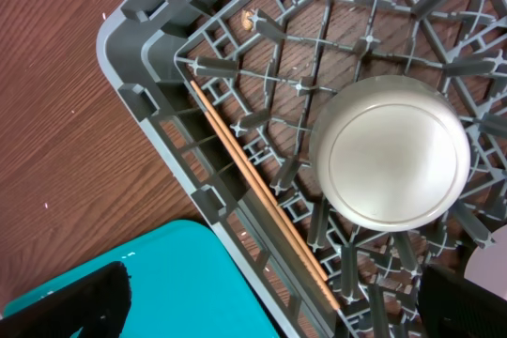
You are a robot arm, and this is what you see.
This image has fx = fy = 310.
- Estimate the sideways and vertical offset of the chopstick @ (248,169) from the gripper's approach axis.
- Left: 2.6 centimeters and down: 5.7 centimeters.
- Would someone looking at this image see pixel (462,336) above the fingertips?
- No.
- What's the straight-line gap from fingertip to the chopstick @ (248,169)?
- Around 21.4 centimeters.
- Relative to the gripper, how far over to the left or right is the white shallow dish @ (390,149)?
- Right: 7.5 centimeters.
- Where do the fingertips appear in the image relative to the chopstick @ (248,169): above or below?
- Below.
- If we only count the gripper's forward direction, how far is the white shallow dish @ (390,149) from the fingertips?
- Around 11.4 centimeters.
